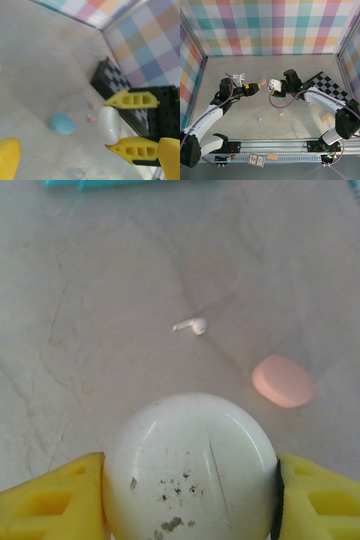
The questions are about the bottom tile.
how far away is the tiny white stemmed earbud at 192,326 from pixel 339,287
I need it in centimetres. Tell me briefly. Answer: From pixel 339,287 to the tiny white stemmed earbud at 192,326 it is 23.4 cm.
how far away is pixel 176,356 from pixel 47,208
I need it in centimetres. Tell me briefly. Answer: From pixel 47,208 to pixel 176,356 it is 20.2 cm.
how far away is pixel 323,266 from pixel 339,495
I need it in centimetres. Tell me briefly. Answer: From pixel 339,495 to pixel 323,266 it is 41.6 cm.
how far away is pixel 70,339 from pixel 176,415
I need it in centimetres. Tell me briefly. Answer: From pixel 176,415 to pixel 70,339 it is 21.2 cm.
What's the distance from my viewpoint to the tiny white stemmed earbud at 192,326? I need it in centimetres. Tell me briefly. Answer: The depth of the tiny white stemmed earbud at 192,326 is 31.2 cm.
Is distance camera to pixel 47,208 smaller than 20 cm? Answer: No
